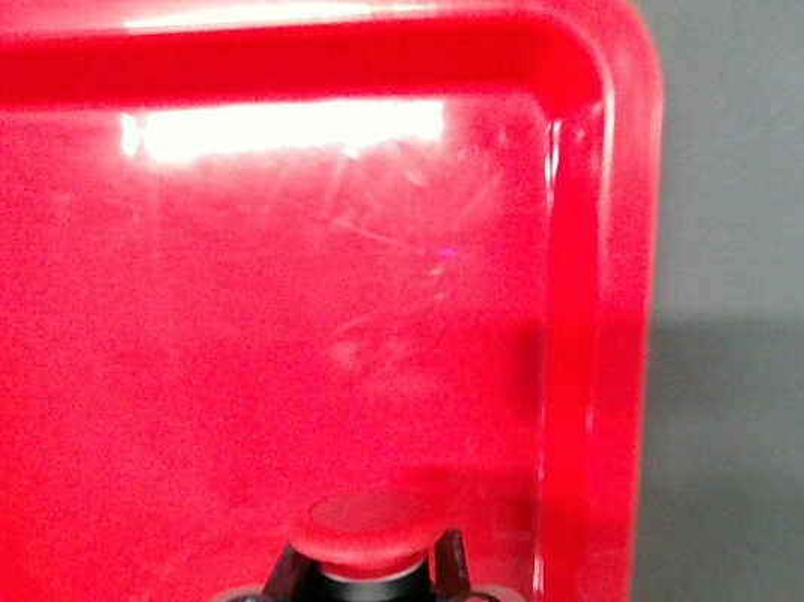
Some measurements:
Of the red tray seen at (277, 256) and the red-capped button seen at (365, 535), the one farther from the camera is the red tray.
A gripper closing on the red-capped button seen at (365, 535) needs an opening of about 0.036m.
